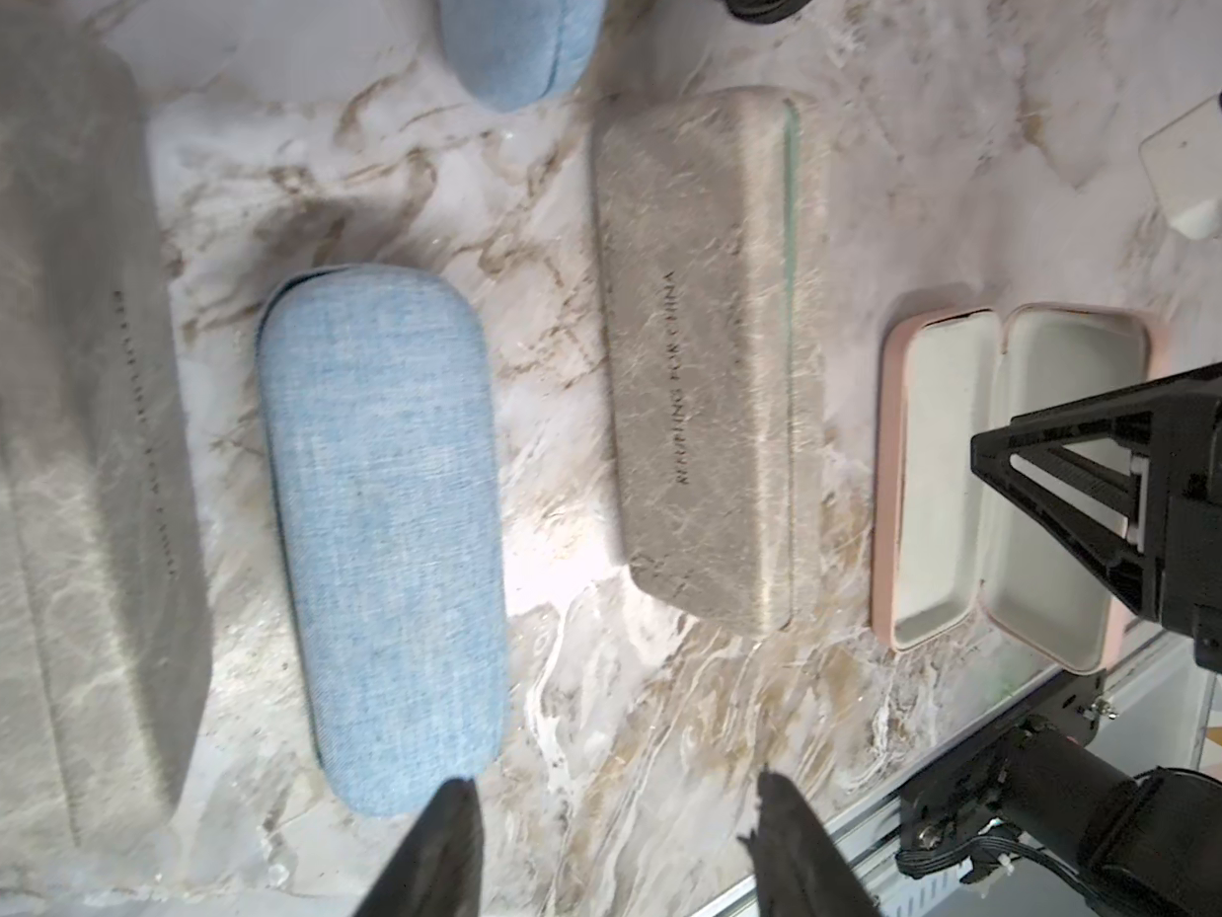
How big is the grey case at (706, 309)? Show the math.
True size ≈ 15.8 cm
Edges: (698, 615), (712, 92)
Apparent size = √((712 - 698)² + (615 - 92)²) = 523 px
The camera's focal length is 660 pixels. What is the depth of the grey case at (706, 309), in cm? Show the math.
Depth = focal length · true size / apparent size = 660 · 15.8 / 523 = 19.9 cm
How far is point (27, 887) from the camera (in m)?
0.19
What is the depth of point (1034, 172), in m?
0.33
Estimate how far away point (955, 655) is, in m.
0.40
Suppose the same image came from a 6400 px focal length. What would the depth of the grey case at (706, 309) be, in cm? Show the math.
Depth = focal length · true size / apparent size = 6400 · 15.8 / 523 = 193.3 cm
